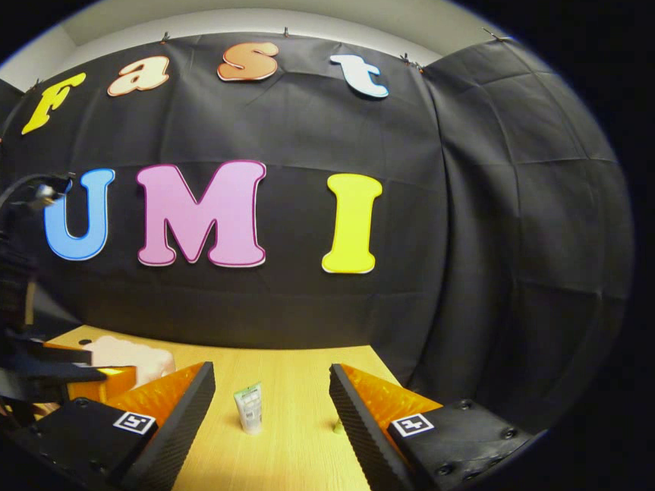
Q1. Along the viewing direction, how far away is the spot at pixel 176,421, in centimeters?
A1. 5.6 centimeters

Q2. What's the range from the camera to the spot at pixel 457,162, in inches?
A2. 29.3 inches

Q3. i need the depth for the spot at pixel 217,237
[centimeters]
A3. 57.0 centimeters

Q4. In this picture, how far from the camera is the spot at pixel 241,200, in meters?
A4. 0.577 meters

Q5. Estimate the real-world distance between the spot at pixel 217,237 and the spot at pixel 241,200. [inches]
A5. 4.8 inches

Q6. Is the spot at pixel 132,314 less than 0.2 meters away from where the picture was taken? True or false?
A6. False

